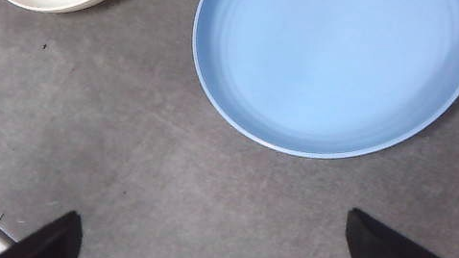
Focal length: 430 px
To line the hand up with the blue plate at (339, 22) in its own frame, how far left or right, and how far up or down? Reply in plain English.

You'd move 9.4 centimetres to the right and 2.2 centimetres up.

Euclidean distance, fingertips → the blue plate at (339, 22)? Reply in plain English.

The blue plate at (339, 22) is 24.8 centimetres away.

